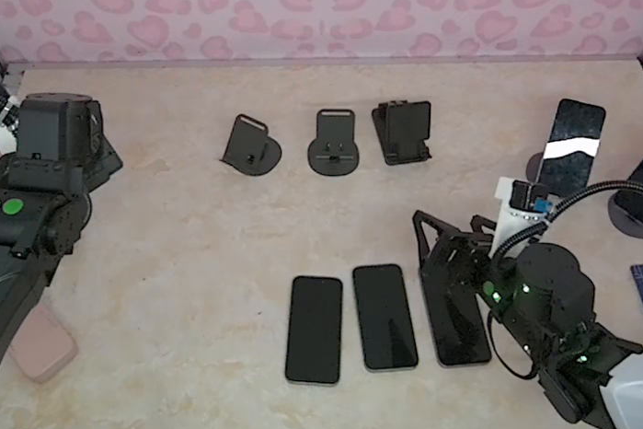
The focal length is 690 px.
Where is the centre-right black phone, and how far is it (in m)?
(385, 312), 0.929 m
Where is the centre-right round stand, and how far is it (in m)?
(333, 152), 1.055 m
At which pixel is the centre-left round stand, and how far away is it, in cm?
(249, 147), 104.9 cm
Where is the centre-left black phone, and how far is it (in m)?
(315, 330), 0.912 m
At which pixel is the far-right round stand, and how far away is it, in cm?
(627, 223), 102.6 cm
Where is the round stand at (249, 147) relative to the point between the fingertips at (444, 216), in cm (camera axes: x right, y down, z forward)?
-25.3, -7.8, 19.5
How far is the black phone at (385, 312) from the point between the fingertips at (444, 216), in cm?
17.0
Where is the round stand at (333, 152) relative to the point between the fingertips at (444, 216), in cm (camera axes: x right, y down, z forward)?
-12.5, -7.1, 20.2
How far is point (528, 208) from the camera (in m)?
0.733
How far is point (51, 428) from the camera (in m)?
0.838
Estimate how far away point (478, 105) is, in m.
1.184
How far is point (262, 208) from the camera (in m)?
1.034
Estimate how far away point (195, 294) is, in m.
0.957
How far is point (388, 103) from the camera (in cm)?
113.3
